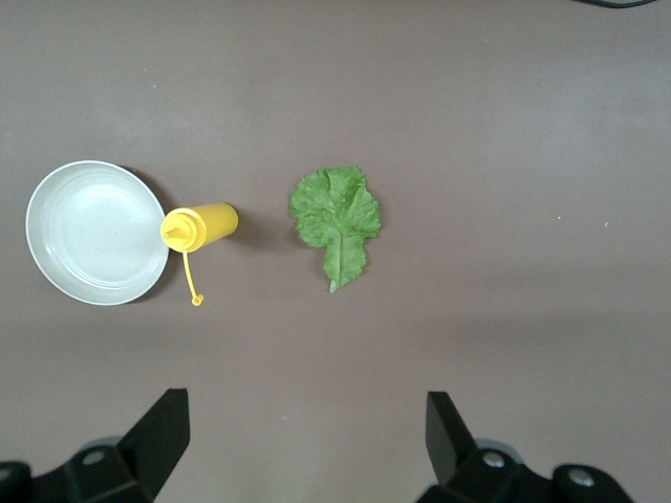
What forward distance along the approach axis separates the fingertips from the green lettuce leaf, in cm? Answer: Approximately 38.7 cm.
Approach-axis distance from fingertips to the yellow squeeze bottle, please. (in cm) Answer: Approximately 26.1 cm.
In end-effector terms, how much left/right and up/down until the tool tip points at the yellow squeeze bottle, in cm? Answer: Left by 13.8 cm / up by 5.4 cm.
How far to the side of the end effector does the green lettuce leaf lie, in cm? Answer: Right by 0.9 cm.
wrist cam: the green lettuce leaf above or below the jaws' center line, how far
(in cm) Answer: Up by 7.3 cm.
